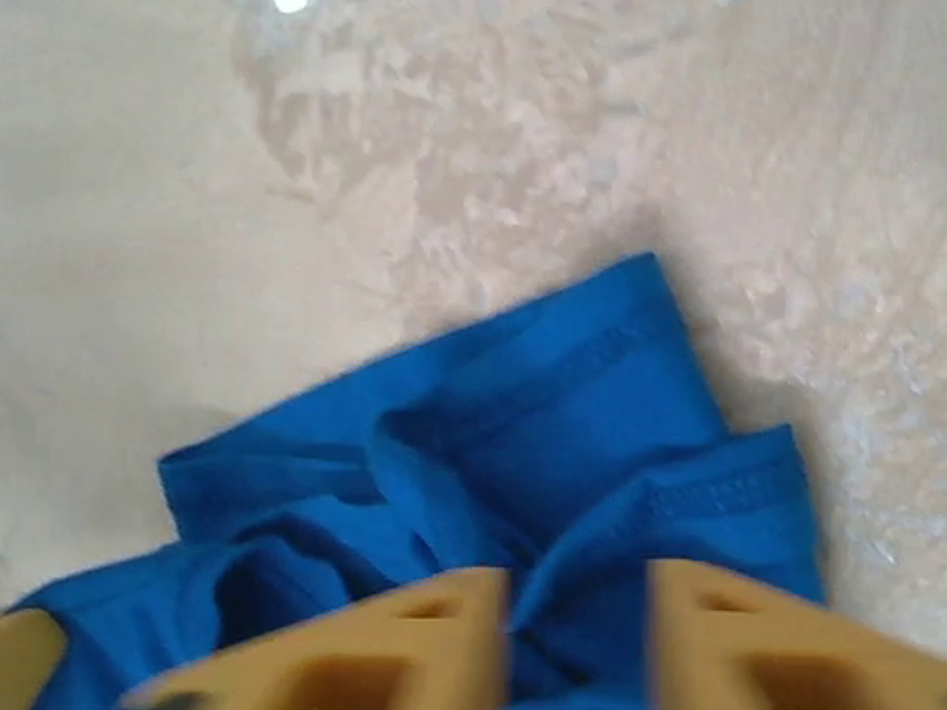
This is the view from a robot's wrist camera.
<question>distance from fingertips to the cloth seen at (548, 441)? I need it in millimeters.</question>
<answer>93 millimetres</answer>
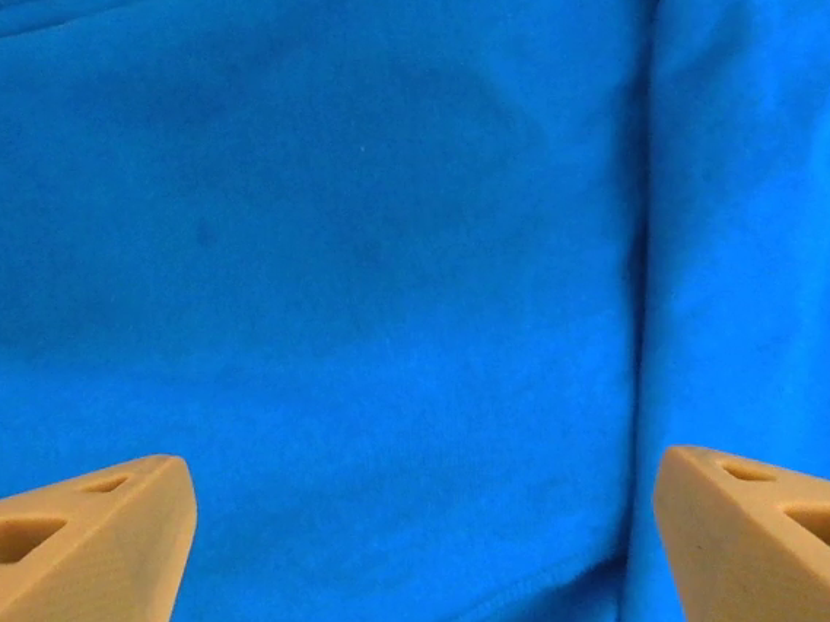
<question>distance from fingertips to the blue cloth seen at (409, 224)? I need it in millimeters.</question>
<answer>75 millimetres</answer>
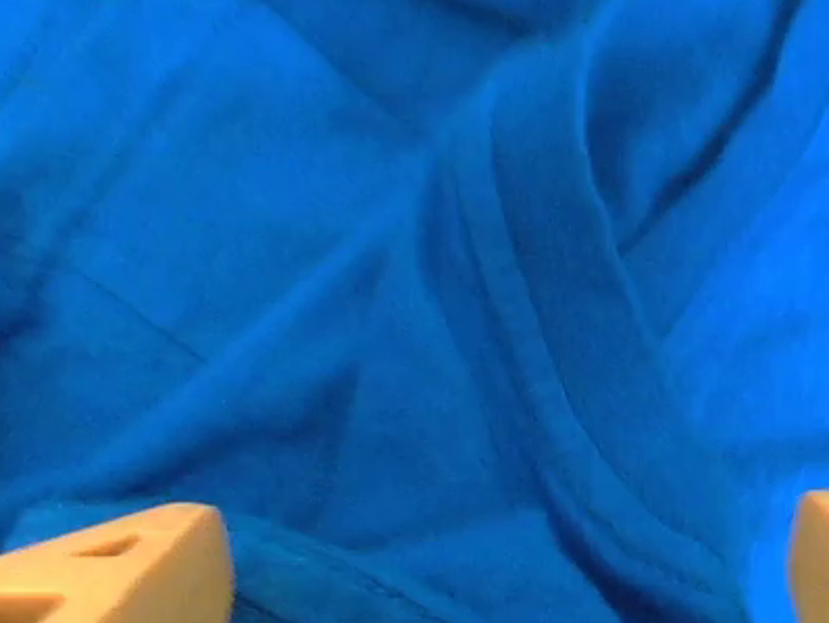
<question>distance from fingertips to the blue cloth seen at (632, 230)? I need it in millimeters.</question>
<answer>64 millimetres</answer>
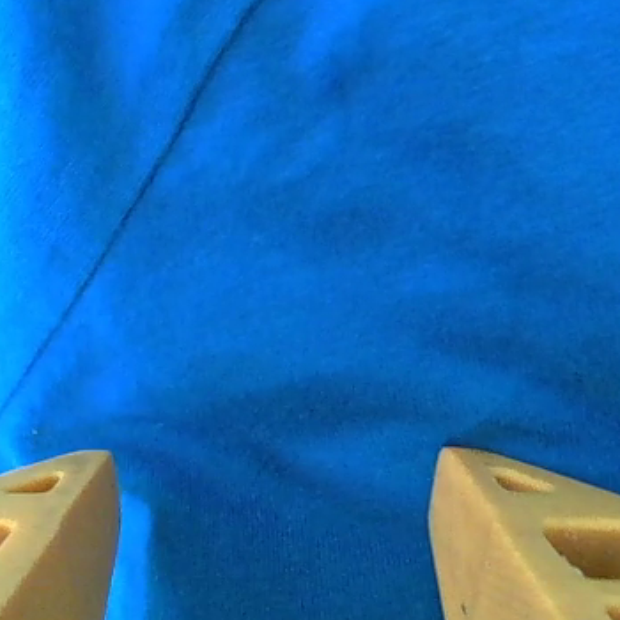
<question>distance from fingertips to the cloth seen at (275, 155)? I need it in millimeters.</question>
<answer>44 millimetres</answer>
